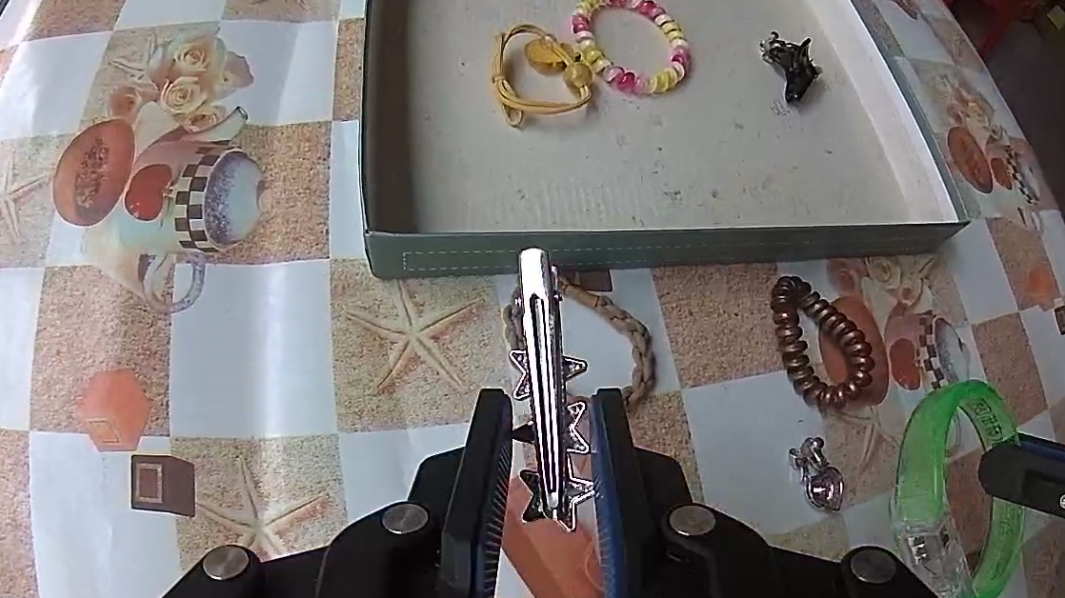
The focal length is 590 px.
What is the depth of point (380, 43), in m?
0.256
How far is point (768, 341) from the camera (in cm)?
23.7
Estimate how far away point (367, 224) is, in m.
0.182
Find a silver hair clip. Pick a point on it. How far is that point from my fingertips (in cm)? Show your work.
Where the fingertips would meet: at (551, 409), depth ~ 13.1 cm
Silver hair clip: at (558, 492), depth ~ 11.8 cm
Forward = object depth - fingertip depth = 11.8 - 13.1 = -1.3 cm
Right of the fingertips ~ 0.2 cm
Down from the fingertips ~ 1.5 cm
Distance = sqrt(forward**2 + right**2 + down**2) = sqrt((-1.3)**2 + 0.2**2 + 1.5**2) = 2.0 cm
